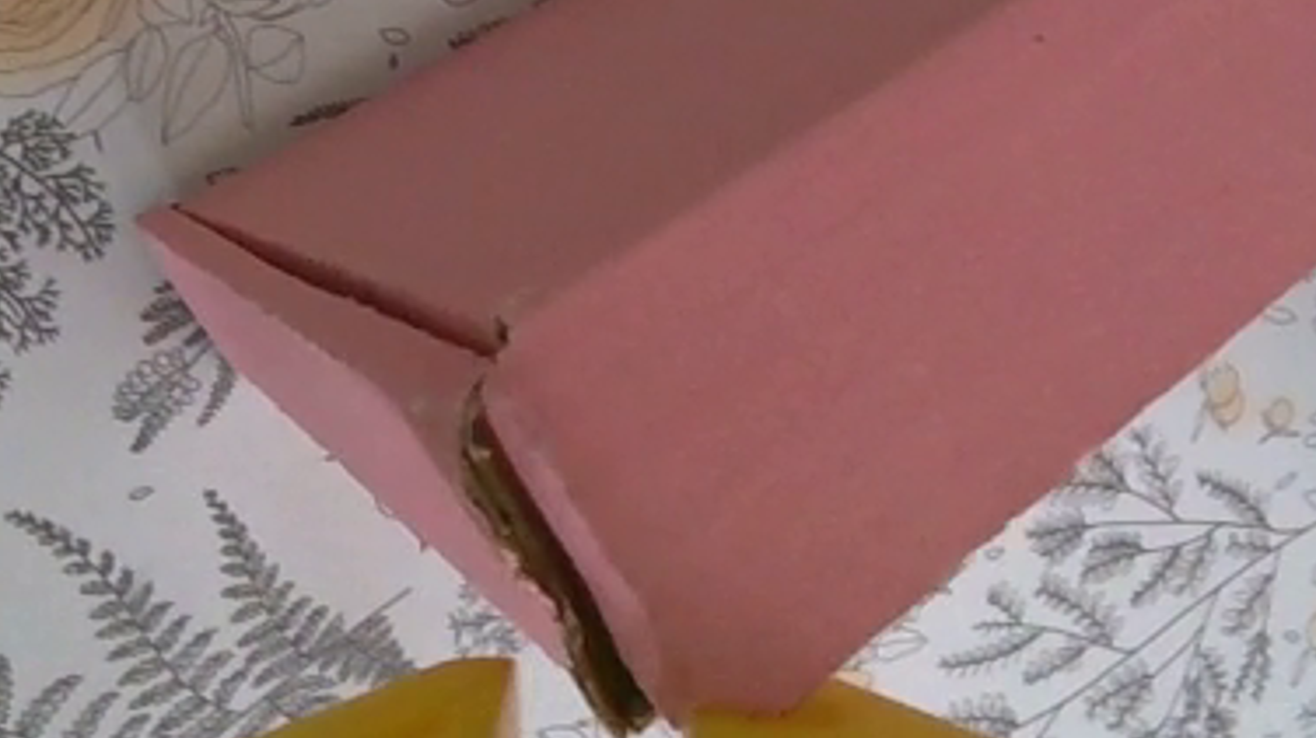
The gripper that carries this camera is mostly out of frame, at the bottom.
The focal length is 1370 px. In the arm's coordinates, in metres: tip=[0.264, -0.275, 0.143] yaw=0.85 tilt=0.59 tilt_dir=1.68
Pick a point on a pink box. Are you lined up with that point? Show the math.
Pink box: at (740, 281)
Going straight down, the gripper lands at: (594, 714)
Error right in the picture ~ 0.007 m
Error up in the picture ~ 0.030 m
Picture right, in the arm's axes = (cos(yaw), sin(yaw)) = (cos(0.85), sin(0.85)) = (0.660, 0.751)
Picture up, in the arm's axes = (-sin(yaw), cos(yaw)) = (-0.751, 0.660)
Move = error right * picture right + error up * picture up = 0.007 * (0.660, 0.751) + 0.030 * (-0.751, 0.660) = (-0.018, 0.025) m
New position = tip + move = (0.264, -0.275) + (-0.018, 0.025) = (0.246, -0.250) m
Distance to move = sqrt((-0.018)**2 + 0.025**2) = 0.031 m
Lined up (within 0.02 m)? 0.031 >= 0.02, so no
